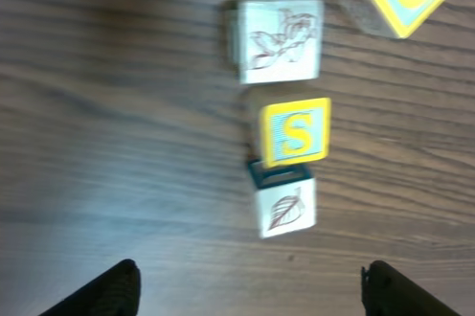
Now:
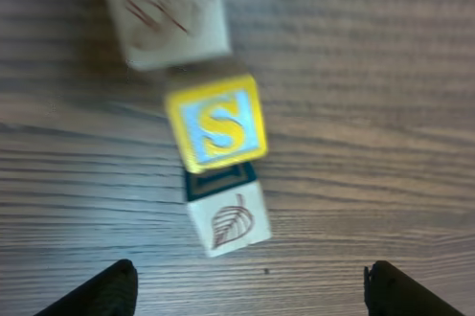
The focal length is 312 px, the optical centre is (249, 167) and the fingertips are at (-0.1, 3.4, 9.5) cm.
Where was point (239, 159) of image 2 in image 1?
[305, 160]
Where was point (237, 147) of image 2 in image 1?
[305, 151]
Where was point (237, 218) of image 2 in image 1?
[292, 207]
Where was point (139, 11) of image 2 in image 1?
[260, 40]
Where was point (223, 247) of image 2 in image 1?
[275, 230]
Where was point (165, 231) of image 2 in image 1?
[217, 214]
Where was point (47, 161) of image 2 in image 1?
[138, 145]
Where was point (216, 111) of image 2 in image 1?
[297, 121]
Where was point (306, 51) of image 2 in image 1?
[357, 80]
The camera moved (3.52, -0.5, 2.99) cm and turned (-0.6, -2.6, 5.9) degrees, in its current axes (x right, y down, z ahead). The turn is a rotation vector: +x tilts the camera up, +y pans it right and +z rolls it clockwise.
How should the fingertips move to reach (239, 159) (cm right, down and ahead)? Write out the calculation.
In image 1: (305, 160)
Lens distortion: small
With the camera's turn undone = (305, 160) rotated by (0.6, 2.6, -5.9) degrees = (319, 150)
Disparity in x = 319 - 239 = 80 px
Pixels from centre = 319 - 249 = 70 px
Depth = (focal length * move right - pixels from centre * move ahead) / disparity = (312 * 3.52 - 70 * 2.99) / 80 = (1098.24 - 209.3) / 80 = 888.94 / 80 = 11.1 cm
Right of the camera = (x - centre x) * depth / focal length = (239 - 249) * 11.1 / 312 = -0.4 cm
Down from the camera = (y - centre y) * depth / focal length = (159 - 167) * 11.1 / 312 = -0.3 cm
From the fingertips = (right, down, depth) - fingertips = (-0.4, -0.3, 11.1) - (-0.1, 3.4, 9.5) = (-0.3, -3.7, 1.6) cm
Between the fingers? no
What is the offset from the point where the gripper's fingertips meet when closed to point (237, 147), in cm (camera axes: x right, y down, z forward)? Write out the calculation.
In image 1: (305, 151)
Lens distortion: small
With the camera's turn undone = (305, 151) rotated by (0.6, 2.6, -5.9) degrees = (318, 141)
Disparity in x = 318 - 237 = 81 px
Pixels from centre = 318 - 249 = 69 px
Depth = (focal length * move right - pixels from centre * move ahead) / disparity = (312 * 3.52 - 69 * 2.99) / 81 = (1098.24 - 206.31) / 81 = 891.93 / 81 = 11.0 cm
Right of the camera = (x - centre x) * depth / focal length = (237 - 249) * 11.0 / 312 = -0.4 cm
Down from the camera = (y - centre y) * depth / focal length = (147 - 167) * 11.0 / 312 = -0.7 cm
From the fingertips = (right, down, depth) - fingertips = (-0.4, -0.7, 11.0) - (-0.1, 3.4, 9.5) = (-0.3, -4.1, 1.5) cm
Between the fingers? no
